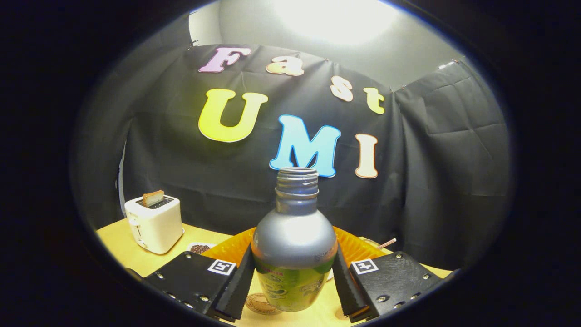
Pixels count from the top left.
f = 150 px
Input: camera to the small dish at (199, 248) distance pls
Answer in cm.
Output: 32.4 cm
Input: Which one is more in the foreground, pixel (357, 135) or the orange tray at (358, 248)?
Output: the orange tray at (358, 248)
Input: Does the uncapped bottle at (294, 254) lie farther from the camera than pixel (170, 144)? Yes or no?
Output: no
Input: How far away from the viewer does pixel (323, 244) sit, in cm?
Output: 8.6 cm
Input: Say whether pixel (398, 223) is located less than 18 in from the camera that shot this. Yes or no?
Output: no
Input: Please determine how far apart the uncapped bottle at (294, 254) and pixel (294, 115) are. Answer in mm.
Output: 670 mm
